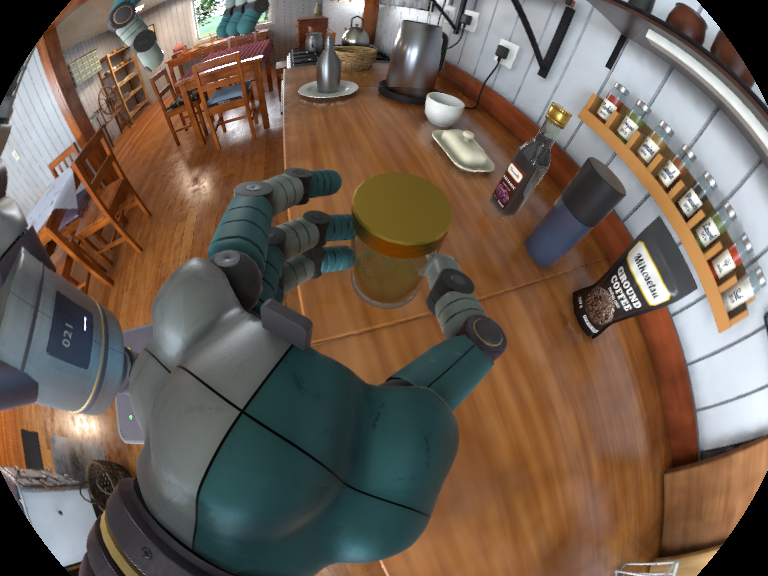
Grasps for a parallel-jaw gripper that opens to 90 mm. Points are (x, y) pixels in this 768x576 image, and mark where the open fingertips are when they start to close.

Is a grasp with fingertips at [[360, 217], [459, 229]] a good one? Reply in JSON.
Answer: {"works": false, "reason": "finger_hits_object"}

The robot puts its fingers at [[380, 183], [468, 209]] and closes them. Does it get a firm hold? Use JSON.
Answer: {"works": false, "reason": "slips"}

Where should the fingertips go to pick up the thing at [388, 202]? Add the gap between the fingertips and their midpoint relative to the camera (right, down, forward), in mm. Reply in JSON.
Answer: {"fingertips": [[345, 217], [448, 242]], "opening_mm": 90, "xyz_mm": [11, -49, 211]}

